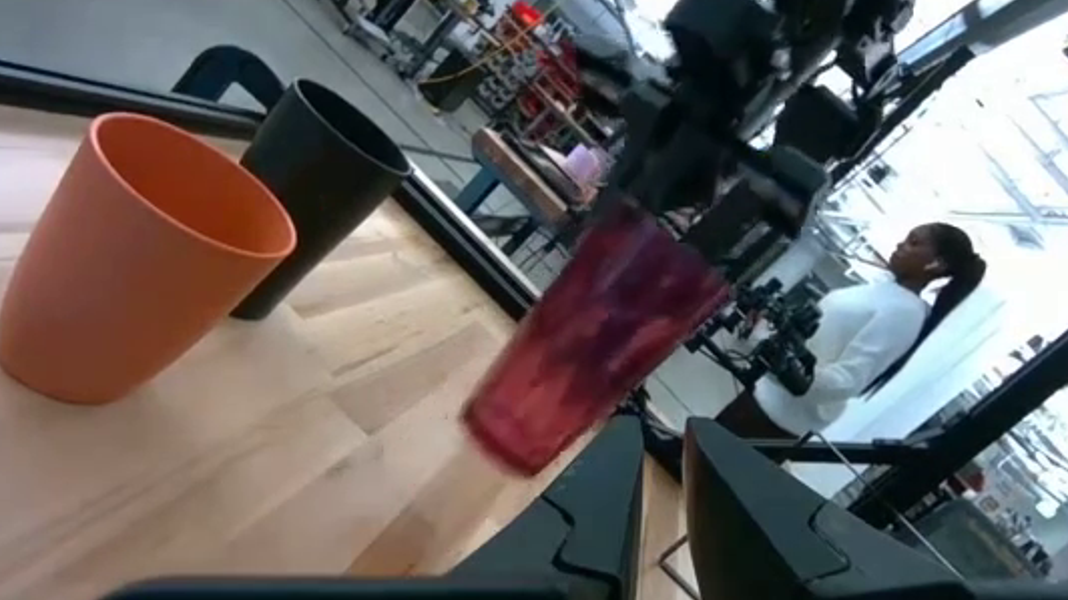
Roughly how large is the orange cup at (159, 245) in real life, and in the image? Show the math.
Actual size ≈ 11.8 cm
Edge pixels: (73, 402), (212, 149)
Size in the image = sqrt((212 - 73)^2 + (402 - 149)^2) = 289 px
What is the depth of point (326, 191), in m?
0.348
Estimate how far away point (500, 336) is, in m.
0.694
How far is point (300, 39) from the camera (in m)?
4.035
